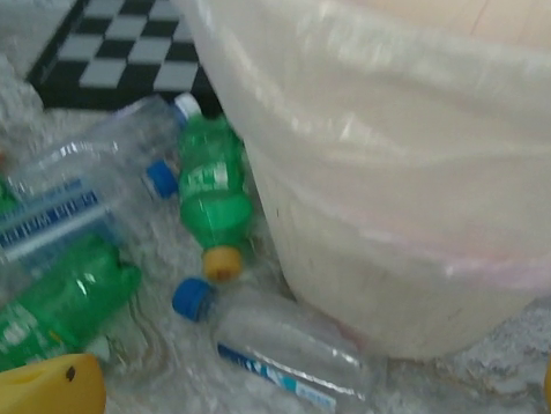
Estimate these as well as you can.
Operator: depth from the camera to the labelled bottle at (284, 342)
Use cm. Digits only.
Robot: 30.8
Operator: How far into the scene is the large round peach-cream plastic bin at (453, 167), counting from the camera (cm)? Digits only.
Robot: 12.6
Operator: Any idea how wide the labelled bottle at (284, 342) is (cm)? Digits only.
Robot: 5.6
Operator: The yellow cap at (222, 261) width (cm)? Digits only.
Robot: 3.1
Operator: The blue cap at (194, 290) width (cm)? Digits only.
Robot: 2.4
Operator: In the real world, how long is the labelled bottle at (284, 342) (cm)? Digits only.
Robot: 16.0
